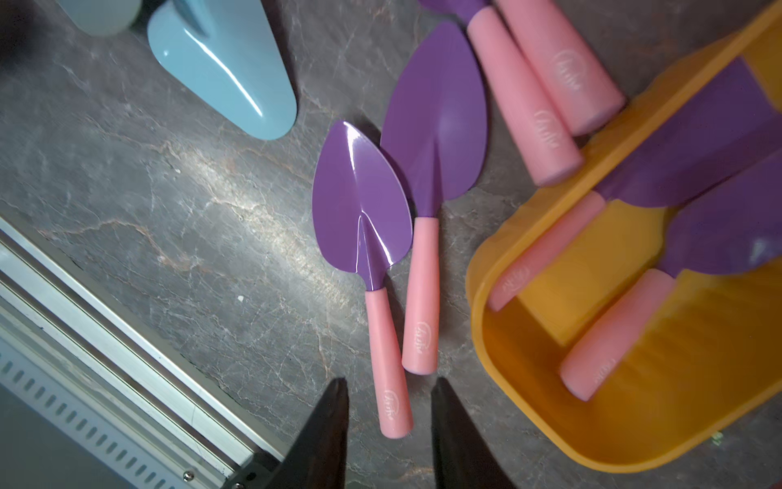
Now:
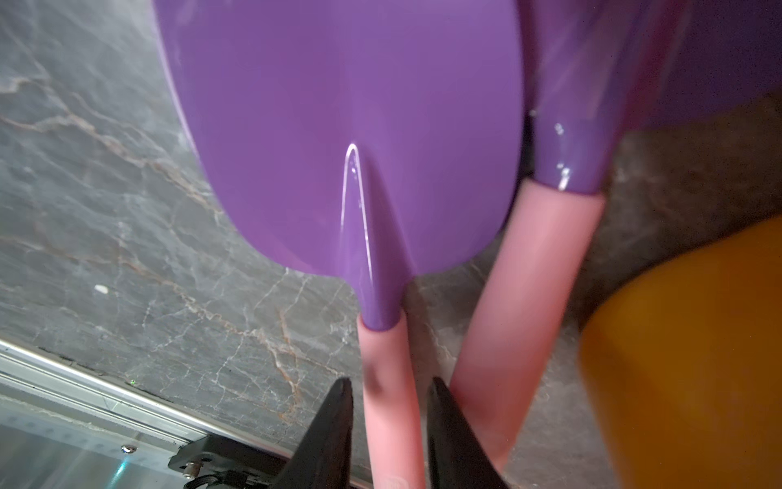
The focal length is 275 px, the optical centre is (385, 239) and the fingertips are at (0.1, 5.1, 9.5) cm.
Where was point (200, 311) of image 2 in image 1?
[286, 308]
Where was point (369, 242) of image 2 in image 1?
[367, 252]
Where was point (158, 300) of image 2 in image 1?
[266, 302]
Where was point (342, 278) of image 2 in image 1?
[357, 276]
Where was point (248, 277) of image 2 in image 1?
[315, 281]
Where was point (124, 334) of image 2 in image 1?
[237, 333]
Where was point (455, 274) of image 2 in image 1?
[403, 266]
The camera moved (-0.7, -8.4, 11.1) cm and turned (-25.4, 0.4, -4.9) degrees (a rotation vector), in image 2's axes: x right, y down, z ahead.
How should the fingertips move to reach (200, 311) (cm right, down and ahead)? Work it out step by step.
In image 1: (286, 308)
Lens distortion: small
Without the rotation = (286, 308) rotated by (25.4, -0.4, 4.9) degrees = (284, 175)
Disparity in y = 175 − 311 = -136 px
Pixels from centre = 175 − 239 = -64 px
Depth = (focal length × move down − pixels from centre × move ahead) / disparity = (275 × (-8.4) − (-64) × 11.1) / (-136) = (-2310 − (-710.4)) / (-136) = -1599.6 / (-136) = 11.8 cm
Right of the camera ≈ -7.9 cm
Down from the camera ≈ 2.9 cm
From the fingertips = (right, down, depth) − fingertips = (-7.9, 2.9, 11.8) − (0.1, 5.1, 9.5) = (-8.0, -2.2, 2.3) cm
Between the fingers? no
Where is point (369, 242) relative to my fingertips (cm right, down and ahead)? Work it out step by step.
In image 1: (367, 252)
Lens distortion: small
Without the rotation = (367, 252) rotated by (25.4, -0.4, 4.9) degrees = (368, 122)
Disparity in y = 122 − 242 = -120 px
Pixels from centre = 122 − 239 = -117 px
Depth = (focal length × move down − pixels from centre × move ahead) / disparity = (275 × (-8.4) − (-117) × 11.1) / (-120) = (-2310 − (-1298.7)) / (-120) = -1011.3 / (-120) = 8.4 cm
Right of the camera = (x − centre x) × depth / focal length = (369 − 385) × 8.4 / 275 = -0.5 cm
Down from the camera = (y − centre y) × depth / focal length = (242 − 239) × 8.4 / 275 = 0.1 cm
From the fingertips = (right, down, depth) − fingertips = (-0.5, 0.1, 8.4) − (0.1, 5.1, 9.5) = (-0.6, -5.0, -1.1) cm
Between the fingers? no
